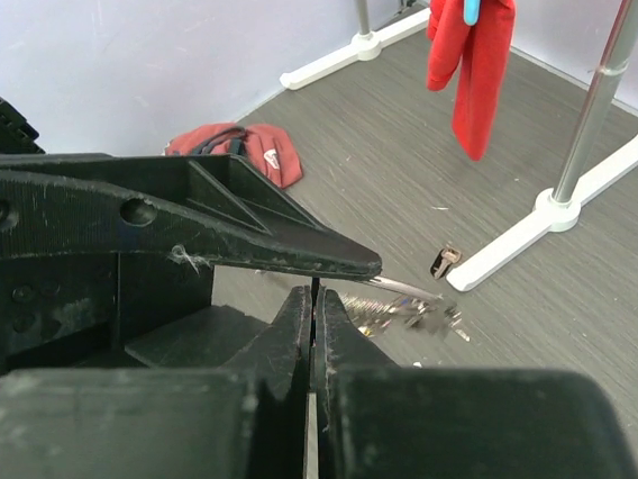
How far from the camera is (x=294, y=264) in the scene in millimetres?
140

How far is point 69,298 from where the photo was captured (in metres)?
0.14

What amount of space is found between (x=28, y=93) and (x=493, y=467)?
2.838ft

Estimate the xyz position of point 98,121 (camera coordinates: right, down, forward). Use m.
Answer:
(-0.399, -0.212, 0.795)

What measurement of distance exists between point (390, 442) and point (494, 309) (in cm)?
58.9

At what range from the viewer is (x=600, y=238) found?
58.5cm

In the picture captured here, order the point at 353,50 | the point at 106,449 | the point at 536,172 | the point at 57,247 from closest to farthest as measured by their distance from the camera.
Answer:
the point at 106,449, the point at 57,247, the point at 536,172, the point at 353,50

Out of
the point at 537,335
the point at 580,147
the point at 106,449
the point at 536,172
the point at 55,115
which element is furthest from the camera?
the point at 55,115

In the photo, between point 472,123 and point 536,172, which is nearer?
point 472,123

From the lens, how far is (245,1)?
0.80 m

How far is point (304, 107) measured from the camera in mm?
856

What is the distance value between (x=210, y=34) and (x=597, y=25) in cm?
63.9

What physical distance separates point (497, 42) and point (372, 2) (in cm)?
65.3

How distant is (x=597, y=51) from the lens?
0.69 meters

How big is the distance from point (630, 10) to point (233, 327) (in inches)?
15.77

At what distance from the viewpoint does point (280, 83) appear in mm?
906

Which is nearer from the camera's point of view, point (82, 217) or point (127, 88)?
point (82, 217)

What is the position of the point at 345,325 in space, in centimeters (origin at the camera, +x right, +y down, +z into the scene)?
(0.6, 2.1, 10.6)

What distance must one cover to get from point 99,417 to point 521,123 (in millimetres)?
791

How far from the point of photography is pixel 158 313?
17.5 cm

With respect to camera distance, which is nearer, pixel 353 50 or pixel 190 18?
pixel 190 18

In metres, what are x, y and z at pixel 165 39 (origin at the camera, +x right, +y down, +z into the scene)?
(-0.267, -0.348, 0.768)

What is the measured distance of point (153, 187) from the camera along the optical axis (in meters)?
0.15
